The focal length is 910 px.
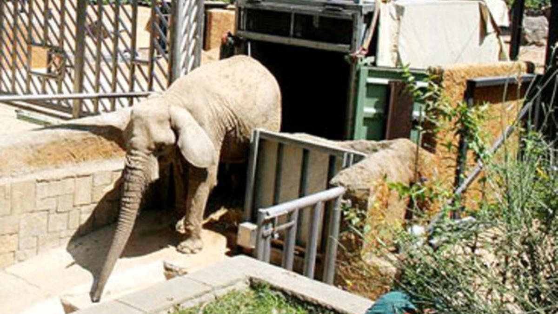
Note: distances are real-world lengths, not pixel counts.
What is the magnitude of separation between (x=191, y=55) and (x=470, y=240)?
7521 mm

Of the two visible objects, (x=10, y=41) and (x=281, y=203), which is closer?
(x=281, y=203)

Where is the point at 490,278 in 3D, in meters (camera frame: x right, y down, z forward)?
(0.84, 0.48, 3.60)

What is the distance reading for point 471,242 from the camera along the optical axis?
3.99 meters

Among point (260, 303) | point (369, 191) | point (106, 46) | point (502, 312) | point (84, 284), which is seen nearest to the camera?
point (502, 312)

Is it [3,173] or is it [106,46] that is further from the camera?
[106,46]

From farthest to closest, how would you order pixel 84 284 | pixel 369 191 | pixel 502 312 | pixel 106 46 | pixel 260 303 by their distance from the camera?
pixel 106 46
pixel 84 284
pixel 369 191
pixel 260 303
pixel 502 312

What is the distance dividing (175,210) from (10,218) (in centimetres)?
200

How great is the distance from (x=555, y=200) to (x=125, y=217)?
5.08 m

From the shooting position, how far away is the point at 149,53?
11.2 m

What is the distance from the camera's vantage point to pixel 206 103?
29.6ft

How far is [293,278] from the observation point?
528cm

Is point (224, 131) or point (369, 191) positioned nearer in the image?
point (369, 191)

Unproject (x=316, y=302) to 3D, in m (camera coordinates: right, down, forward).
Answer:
(0.21, 0.80, 5.00)

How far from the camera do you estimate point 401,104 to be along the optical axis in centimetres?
917

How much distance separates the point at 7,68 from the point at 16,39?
1085 millimetres

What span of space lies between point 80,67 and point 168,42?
59.4 inches

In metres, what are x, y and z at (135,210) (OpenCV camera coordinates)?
(-1.29, 0.48, 8.16)

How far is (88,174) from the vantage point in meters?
8.75

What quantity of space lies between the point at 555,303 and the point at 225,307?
6.68 feet

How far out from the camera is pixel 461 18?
1049cm

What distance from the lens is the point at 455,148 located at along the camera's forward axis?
727cm

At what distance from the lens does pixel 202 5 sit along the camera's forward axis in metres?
11.0
